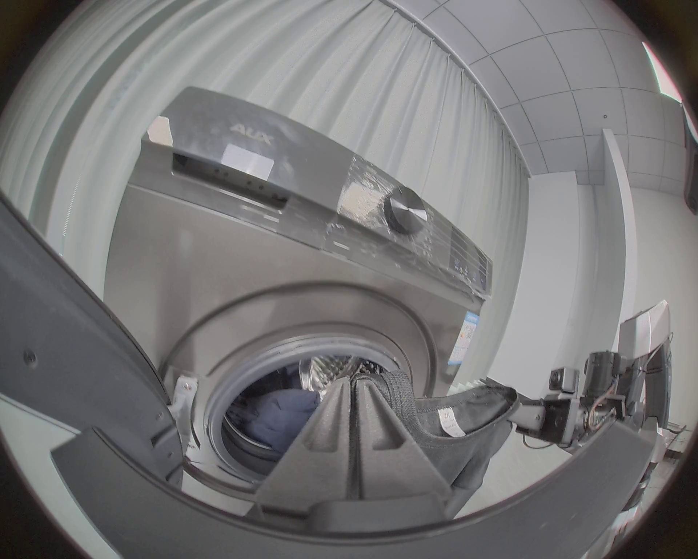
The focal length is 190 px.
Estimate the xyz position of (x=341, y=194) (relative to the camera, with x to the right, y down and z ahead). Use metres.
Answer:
(-0.007, -0.086, 0.181)

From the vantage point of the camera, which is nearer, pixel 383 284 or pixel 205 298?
pixel 205 298

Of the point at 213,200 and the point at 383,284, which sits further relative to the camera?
the point at 383,284

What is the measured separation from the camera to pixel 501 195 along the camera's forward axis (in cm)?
139.5

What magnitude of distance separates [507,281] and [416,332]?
6.996ft

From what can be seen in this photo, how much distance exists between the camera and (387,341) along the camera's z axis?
26.3 centimetres

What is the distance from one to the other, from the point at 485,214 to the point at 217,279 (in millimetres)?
1730

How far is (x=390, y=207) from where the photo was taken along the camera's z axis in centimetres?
19.8

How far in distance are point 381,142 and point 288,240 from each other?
0.920 m

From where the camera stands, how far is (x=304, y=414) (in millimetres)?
384

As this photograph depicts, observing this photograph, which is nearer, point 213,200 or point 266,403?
point 213,200

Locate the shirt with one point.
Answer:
(444, 423)

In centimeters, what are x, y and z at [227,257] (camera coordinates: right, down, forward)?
(-11.0, -2.0, 15.3)

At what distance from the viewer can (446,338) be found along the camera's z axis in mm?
308

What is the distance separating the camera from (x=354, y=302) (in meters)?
0.229

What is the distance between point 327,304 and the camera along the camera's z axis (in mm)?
215

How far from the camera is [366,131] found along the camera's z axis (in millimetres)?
759

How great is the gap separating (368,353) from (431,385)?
0.196 meters
